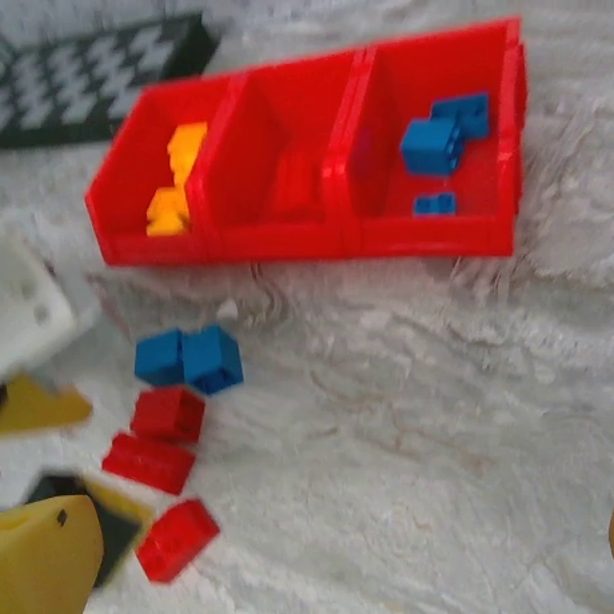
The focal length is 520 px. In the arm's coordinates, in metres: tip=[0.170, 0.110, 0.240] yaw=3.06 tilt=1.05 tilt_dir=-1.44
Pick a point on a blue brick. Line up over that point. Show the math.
Blue brick: at (210, 350)
Where the gripper would land: (504, 602)
Error right in the image ≈ -0.180 m
Error up in the image ≈ 0.169 m
Image right, in the arm's axes = (cos(yaw), sin(yaw)) = (cos(3.06), sin(3.06)) = (-0.997, 0.082)
Image up, in the arm's axes = (-sin(yaw), cos(yaw)) = (-0.082, -0.997)
Move = error right × image right + error up × image up = -0.180 × (-0.997, 0.082) + 0.169 × (-0.082, -0.997) = (0.166, -0.183) m
Goal = tip + move = (0.170, 0.110) + (0.166, -0.183) = (0.336, -0.073) m
Length of the move = √(0.166² + (-0.183)²) = 0.247 m
Lined up to begin with (within 0.02 m)? 0.247 ≥ 0.02, so no
